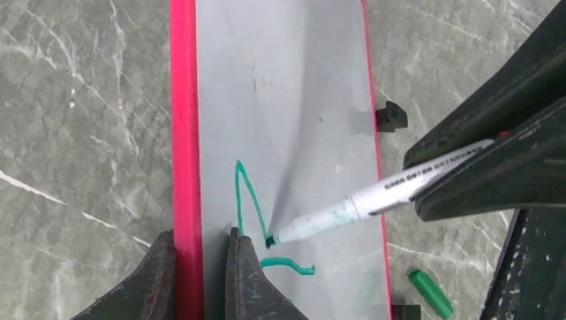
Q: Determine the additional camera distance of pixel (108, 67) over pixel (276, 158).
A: about 18.8 cm
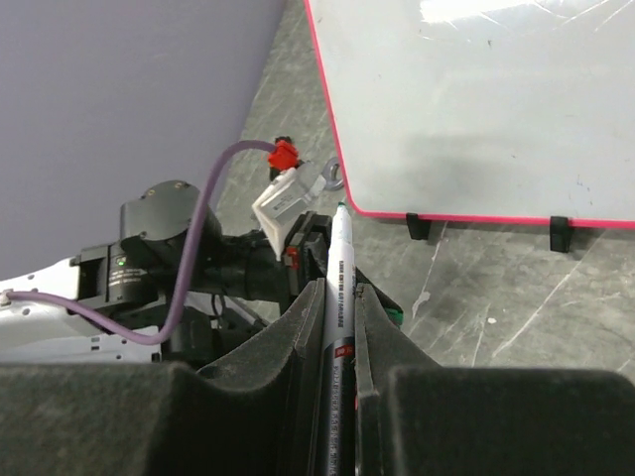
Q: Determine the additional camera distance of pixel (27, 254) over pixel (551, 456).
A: about 68.3 cm
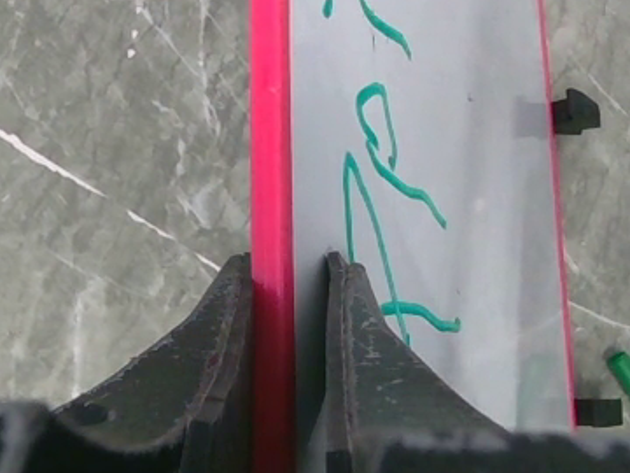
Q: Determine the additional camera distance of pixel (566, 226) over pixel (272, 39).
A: about 26.1 cm
